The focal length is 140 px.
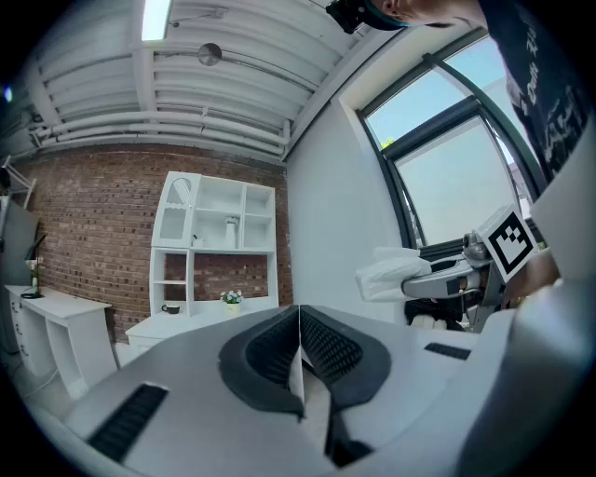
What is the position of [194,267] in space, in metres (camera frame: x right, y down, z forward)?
(-0.949, 0.278, 1.111)

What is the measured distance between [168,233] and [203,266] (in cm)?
45.9

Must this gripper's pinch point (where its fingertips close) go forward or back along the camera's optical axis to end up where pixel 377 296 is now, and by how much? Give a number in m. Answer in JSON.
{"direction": "forward", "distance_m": 0.069}

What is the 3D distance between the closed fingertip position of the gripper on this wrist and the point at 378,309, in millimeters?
842

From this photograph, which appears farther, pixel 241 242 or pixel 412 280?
pixel 241 242

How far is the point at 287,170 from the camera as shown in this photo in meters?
1.882

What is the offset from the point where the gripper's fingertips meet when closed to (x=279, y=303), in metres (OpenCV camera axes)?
(-0.202, 0.665, 1.342)

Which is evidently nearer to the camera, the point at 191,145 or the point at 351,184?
the point at 351,184

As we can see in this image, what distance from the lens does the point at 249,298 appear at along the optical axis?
1272 mm

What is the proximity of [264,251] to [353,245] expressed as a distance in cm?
71.3

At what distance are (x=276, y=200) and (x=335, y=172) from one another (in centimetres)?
86.6

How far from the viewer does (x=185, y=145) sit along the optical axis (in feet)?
4.079

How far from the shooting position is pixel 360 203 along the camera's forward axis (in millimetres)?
864

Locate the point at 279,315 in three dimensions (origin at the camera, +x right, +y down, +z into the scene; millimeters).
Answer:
(-13, 55, 92)

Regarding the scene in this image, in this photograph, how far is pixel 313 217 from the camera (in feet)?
4.306

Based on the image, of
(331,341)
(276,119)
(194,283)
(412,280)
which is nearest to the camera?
(331,341)

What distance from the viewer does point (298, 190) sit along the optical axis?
157.7cm

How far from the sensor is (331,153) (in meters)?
1.110

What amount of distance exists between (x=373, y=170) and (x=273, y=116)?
1465mm

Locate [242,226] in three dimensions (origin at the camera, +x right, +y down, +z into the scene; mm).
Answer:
(-461, -91, 1134)

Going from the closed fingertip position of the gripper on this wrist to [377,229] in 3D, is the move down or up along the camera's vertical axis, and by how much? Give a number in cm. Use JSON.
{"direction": "up", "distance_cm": 10.0}

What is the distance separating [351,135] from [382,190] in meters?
0.507

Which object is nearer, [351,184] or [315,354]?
[315,354]

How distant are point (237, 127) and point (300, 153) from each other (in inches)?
30.89

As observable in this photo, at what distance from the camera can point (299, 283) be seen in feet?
4.774

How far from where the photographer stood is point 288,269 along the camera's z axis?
1600 mm

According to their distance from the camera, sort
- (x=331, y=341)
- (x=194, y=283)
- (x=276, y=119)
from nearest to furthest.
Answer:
1. (x=331, y=341)
2. (x=194, y=283)
3. (x=276, y=119)
